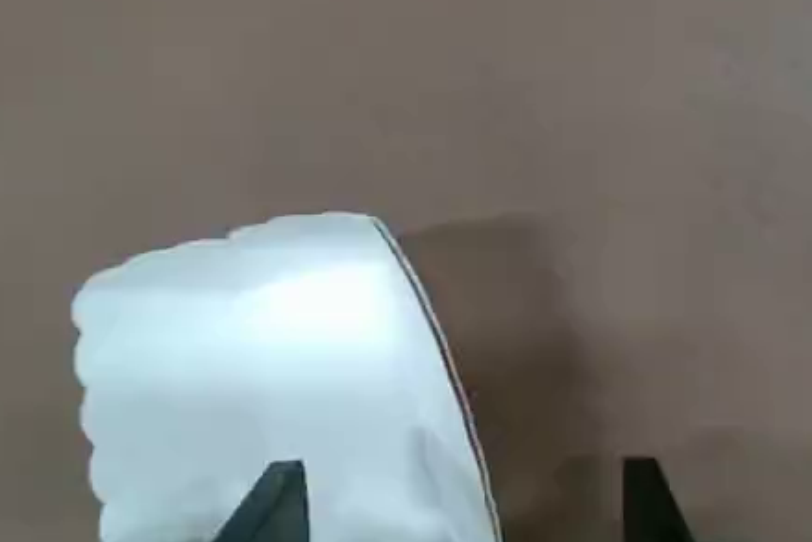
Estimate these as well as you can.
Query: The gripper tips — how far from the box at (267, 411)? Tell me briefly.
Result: That's about 0.045 metres.
